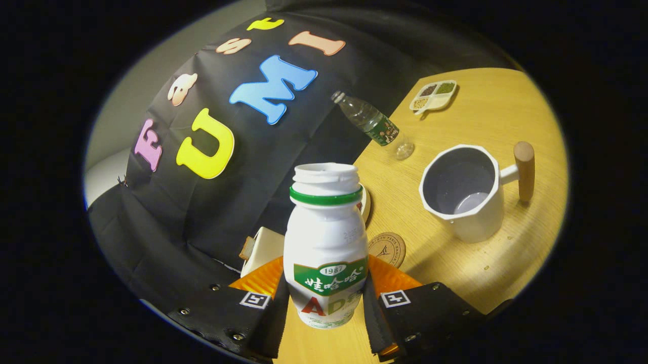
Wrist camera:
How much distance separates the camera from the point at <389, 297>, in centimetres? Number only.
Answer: 6.4
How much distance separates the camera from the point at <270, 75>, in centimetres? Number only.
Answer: 50.9
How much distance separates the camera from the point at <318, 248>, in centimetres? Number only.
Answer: 8.5
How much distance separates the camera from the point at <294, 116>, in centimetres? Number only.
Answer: 58.1
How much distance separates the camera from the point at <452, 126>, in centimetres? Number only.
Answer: 26.3
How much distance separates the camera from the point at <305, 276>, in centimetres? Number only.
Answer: 8.7
